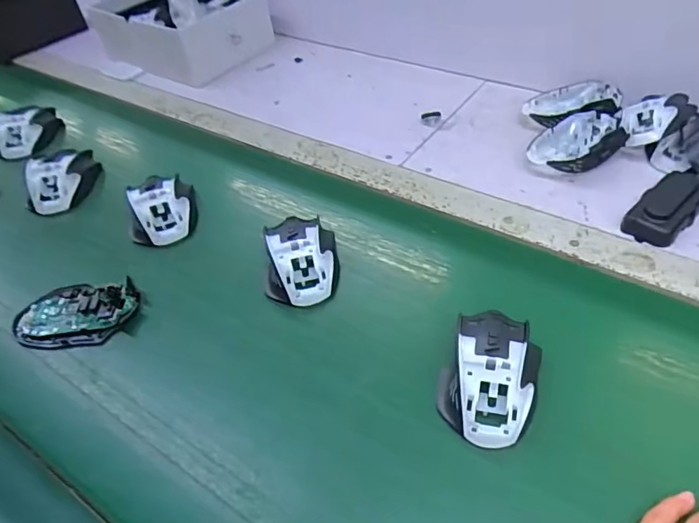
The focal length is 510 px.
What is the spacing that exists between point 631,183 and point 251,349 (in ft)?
1.453

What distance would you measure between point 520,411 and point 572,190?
298mm

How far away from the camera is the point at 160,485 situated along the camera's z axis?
0.377 meters

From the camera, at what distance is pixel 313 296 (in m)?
0.481

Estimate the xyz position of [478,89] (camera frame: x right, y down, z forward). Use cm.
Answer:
(18.7, -24.7, 73.0)

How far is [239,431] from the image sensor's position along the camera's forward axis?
39.5cm

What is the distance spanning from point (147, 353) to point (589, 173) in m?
0.503

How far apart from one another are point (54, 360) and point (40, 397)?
0.033 metres

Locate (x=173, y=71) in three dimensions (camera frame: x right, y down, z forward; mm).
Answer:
(-284, -309, 856)

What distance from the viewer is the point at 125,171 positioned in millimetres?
685

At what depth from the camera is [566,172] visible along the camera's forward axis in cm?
56.3

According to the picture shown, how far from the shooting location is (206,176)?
654mm

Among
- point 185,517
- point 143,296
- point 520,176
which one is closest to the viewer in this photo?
point 185,517

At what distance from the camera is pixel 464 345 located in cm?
39.1

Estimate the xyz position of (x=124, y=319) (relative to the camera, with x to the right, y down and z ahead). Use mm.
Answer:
(-211, 55, 492)

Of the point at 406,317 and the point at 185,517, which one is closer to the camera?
the point at 185,517

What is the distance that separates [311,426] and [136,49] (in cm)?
75.7

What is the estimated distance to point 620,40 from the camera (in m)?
0.621

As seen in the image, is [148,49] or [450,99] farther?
[148,49]

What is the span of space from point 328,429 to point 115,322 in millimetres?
233

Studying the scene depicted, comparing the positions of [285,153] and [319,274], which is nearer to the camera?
[319,274]

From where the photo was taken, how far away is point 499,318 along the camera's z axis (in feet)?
1.374

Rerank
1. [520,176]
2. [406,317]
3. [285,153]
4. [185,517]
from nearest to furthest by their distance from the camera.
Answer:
[185,517] → [406,317] → [520,176] → [285,153]
